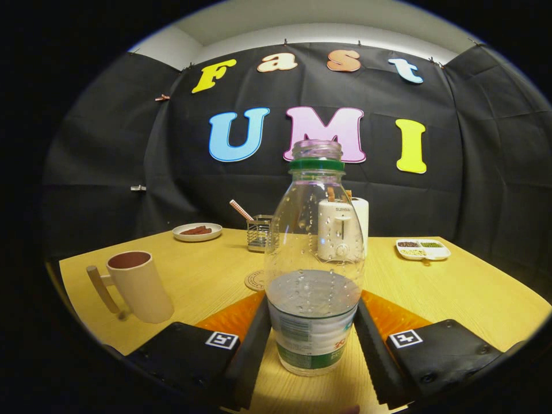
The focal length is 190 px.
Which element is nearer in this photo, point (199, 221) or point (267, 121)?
point (267, 121)

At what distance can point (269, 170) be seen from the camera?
0.793 metres

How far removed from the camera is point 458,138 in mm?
510

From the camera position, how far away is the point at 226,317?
9.7 cm

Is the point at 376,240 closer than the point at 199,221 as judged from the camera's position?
Yes

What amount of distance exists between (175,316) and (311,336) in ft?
0.692

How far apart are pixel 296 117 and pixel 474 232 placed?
3.237 feet

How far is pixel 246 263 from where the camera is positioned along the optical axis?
14.77 inches

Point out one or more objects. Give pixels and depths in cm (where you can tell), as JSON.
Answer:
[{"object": "coaster", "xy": [255, 280]}, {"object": "cup", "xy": [139, 286]}, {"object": "table", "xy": [458, 293], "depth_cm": 16.8}, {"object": "black cloth wall", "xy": [113, 161]}, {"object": "bottle", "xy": [314, 259], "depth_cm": 9.2}]

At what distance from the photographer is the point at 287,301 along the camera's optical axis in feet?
0.309

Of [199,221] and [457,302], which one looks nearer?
[457,302]

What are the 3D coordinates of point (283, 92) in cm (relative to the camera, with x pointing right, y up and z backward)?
(0.3, 63.4, -75.3)

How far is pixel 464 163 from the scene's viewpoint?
1.672 feet

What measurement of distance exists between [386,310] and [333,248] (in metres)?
0.063

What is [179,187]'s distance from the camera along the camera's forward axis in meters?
1.005

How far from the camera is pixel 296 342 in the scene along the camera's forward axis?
0.092 m

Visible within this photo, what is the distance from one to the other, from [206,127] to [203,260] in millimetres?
827

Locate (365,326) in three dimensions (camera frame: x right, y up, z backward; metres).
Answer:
(0.046, -0.078, -0.076)
